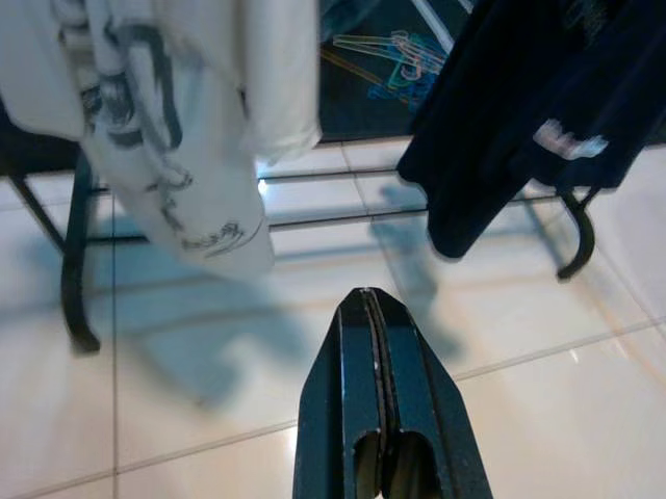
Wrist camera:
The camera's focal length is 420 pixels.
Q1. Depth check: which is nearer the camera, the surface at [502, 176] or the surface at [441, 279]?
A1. Pretty sure it's the surface at [502, 176].

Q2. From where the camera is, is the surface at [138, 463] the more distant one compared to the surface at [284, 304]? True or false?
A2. false

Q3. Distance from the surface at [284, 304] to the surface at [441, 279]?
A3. Looks like 13.3 inches.

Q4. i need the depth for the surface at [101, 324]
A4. Depth: 30.8 inches.

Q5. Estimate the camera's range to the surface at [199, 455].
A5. That's 27.4 inches.

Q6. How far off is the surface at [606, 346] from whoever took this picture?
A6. Approximately 34.0 inches.

